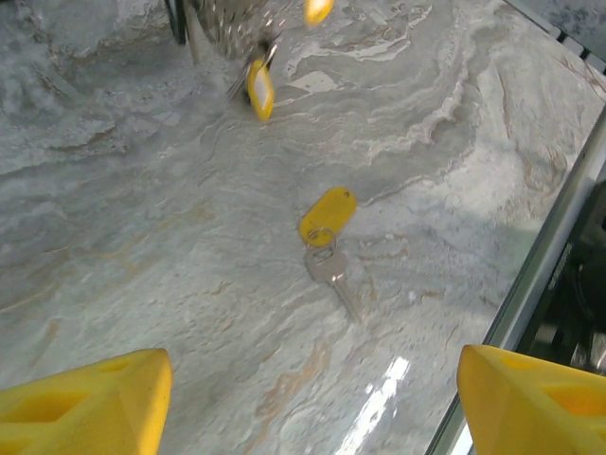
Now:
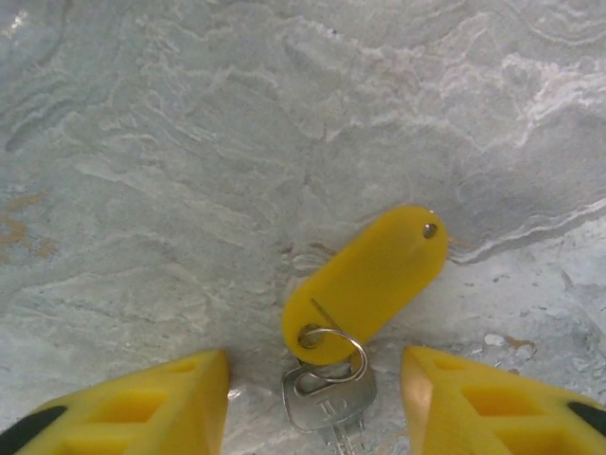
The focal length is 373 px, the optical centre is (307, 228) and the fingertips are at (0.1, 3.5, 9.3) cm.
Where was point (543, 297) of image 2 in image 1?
[403, 216]
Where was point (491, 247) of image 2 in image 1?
[373, 200]
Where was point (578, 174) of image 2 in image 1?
[395, 171]
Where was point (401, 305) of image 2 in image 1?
[344, 223]
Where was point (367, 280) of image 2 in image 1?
[328, 213]
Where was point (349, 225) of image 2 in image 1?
[316, 197]
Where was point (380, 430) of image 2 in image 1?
[354, 282]
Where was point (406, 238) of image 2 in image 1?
[338, 198]
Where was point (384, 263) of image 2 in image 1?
[333, 207]
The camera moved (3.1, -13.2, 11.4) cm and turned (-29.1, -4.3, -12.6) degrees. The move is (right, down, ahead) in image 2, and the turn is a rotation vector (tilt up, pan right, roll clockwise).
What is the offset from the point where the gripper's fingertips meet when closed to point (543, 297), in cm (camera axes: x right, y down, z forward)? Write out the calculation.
In image 1: (403, 216)
Lens distortion: small
With the camera's turn undone = (403, 216) rotated by (29.1, 4.3, 12.6) degrees = (474, 34)
Disparity in y = 34 - 297 = -263 px
Pixels from centre = 34 - 228 = -194 px
Depth = (focal length * move down - pixels from centre * move ahead) / disparity = (373 * (-13.2) - (-194) * 11.4) / (-263) = (-4923.6 - (-2211.6)) / (-263) = -2712 / (-263) = 10.3 cm
Right of the camera = (x - centre x) * depth / focal length = (543 - 307) * 10.3 / 373 = 6.5 cm
Down from the camera = (y - centre y) * depth / focal length = (297 - 228) * 10.3 / 373 = 1.9 cm
From the fingertips = (right, down, depth) - fingertips = (6.5, 1.9, 10.3) - (0.1, 3.5, 9.3) = (6.4, -1.6, 1.0) cm
Would closing now pinch that exact spot? no
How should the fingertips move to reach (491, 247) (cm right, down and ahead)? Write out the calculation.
In image 1: (373, 200)
Lens distortion: small
With the camera's turn undone = (373, 200) rotated by (29.1, 4.3, 12.6) degrees = (447, 5)
Disparity in y = 5 - 247 = -242 px
Pixels from centre = 5 - 228 = -223 px
Depth = (focal length * move down - pixels from centre * move ahead) / disparity = (373 * (-13.2) - (-223) * 11.4) / (-242) = (-4923.6 - (-2542.2)) / (-242) = -2381.4 / (-242) = 9.8 cm
Right of the camera = (x - centre x) * depth / focal length = (491 - 307) * 9.8 / 373 = 4.8 cm
Down from the camera = (y - centre y) * depth / focal length = (247 - 228) * 9.8 / 373 = 0.5 cm
From the fingertips = (right, down, depth) - fingertips = (4.8, 0.5, 9.8) - (0.1, 3.5, 9.3) = (4.7, -3.0, 0.5) cm
Would closing now pinch that exact spot? no
